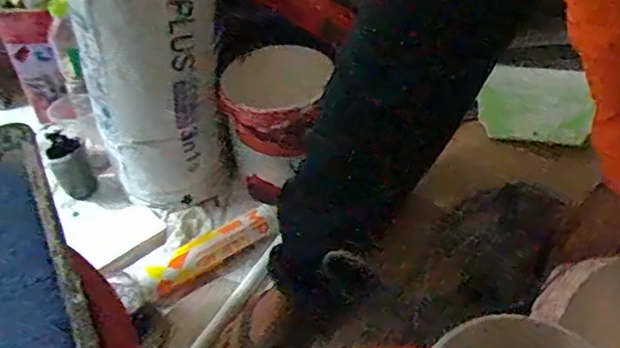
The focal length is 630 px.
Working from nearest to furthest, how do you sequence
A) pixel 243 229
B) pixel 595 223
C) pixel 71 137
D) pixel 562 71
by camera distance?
pixel 595 223 → pixel 562 71 → pixel 243 229 → pixel 71 137

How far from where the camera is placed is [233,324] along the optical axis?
79.0cm

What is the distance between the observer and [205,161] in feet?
3.077

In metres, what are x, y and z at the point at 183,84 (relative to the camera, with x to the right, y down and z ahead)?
(-0.171, -0.121, 0.842)

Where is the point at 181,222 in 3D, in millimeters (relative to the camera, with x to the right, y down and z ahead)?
(-189, 71, 914)

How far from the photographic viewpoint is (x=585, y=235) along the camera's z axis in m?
0.639

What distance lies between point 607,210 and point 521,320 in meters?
0.142

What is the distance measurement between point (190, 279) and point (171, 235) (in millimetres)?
91

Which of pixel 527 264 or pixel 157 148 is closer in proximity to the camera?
pixel 527 264

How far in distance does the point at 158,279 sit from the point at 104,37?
318 millimetres

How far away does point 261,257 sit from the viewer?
2.833 ft

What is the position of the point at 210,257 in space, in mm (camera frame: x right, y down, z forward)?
(-135, 113, 847)

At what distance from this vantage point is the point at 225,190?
0.981m

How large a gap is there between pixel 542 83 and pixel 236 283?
470 millimetres

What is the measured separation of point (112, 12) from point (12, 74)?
1.073 feet

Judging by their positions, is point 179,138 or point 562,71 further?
point 179,138

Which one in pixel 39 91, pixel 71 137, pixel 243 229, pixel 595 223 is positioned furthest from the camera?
pixel 39 91

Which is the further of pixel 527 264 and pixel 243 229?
pixel 243 229

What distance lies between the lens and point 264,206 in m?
0.886

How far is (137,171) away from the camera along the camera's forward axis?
0.891 meters

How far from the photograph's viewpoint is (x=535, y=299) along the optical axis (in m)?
0.650

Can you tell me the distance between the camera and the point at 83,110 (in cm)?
98.8

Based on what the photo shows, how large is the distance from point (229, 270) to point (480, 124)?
0.382 m
